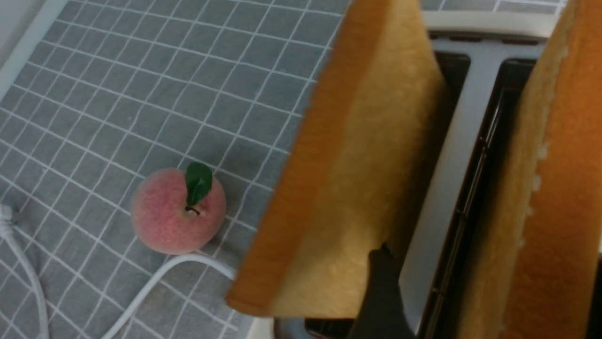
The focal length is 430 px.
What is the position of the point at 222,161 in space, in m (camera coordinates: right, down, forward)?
(-0.088, -0.016, 0.429)

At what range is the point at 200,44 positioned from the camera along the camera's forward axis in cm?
51.1

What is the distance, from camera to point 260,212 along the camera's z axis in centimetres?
38.9

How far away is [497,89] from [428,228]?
66 millimetres

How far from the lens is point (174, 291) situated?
391mm

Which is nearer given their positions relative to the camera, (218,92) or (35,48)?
(218,92)

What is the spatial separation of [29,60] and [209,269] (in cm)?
51.3

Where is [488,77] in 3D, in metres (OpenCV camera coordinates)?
(0.074, -0.041, 0.177)

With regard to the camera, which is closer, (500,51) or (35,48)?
(500,51)

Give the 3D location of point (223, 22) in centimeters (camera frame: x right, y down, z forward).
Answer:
(-10.3, -18.5, 51.0)

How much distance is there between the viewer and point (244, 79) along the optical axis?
0.461 meters

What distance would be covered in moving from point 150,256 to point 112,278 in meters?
0.047

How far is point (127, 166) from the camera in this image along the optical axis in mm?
481

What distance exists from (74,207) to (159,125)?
136mm

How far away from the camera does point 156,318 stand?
0.388 m

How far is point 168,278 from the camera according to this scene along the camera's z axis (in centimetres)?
39.9

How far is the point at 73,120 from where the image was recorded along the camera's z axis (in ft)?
1.817

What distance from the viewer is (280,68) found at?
44.6 cm

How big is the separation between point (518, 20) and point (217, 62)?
37.1 cm

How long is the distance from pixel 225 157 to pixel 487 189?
300 mm

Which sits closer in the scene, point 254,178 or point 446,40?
point 446,40

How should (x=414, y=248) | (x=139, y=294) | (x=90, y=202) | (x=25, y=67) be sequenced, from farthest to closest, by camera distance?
(x=25, y=67) > (x=90, y=202) > (x=139, y=294) > (x=414, y=248)

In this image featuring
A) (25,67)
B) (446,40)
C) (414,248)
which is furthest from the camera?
(25,67)
